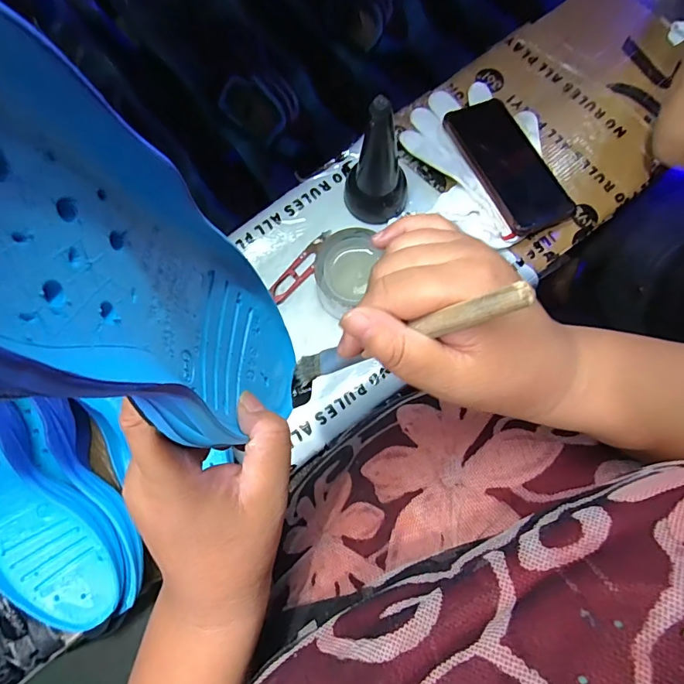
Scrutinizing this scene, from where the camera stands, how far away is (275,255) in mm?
484

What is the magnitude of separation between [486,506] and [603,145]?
0.484 metres

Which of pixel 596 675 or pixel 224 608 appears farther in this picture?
pixel 224 608

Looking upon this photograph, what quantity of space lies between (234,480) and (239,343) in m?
0.070

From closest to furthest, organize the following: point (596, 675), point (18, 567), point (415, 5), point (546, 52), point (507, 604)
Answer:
point (596, 675) → point (507, 604) → point (18, 567) → point (546, 52) → point (415, 5)

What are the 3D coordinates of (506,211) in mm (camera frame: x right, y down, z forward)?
(175, -139, 468)

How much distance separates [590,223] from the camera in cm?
50.3

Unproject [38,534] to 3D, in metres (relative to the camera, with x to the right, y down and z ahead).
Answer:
(-0.262, 0.166, 0.379)

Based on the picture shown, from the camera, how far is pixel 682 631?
13.8 cm

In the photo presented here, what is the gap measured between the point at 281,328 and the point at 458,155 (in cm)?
35.0

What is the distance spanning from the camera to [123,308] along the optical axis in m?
0.136

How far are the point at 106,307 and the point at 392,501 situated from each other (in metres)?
0.201

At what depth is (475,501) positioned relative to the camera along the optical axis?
0.805 ft

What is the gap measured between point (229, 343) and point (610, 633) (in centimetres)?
19.1

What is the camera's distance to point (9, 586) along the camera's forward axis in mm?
370

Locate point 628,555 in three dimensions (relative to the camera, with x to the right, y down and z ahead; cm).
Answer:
(10.7, 8.0, 16.4)

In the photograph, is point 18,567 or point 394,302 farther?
point 18,567

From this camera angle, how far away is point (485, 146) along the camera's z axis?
49.5 centimetres

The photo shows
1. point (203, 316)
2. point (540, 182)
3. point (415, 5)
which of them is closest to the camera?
point (203, 316)

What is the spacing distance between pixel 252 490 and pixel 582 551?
0.473 ft

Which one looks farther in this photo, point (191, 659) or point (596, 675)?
point (191, 659)

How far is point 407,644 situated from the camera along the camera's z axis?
0.548 feet

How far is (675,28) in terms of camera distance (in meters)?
0.567
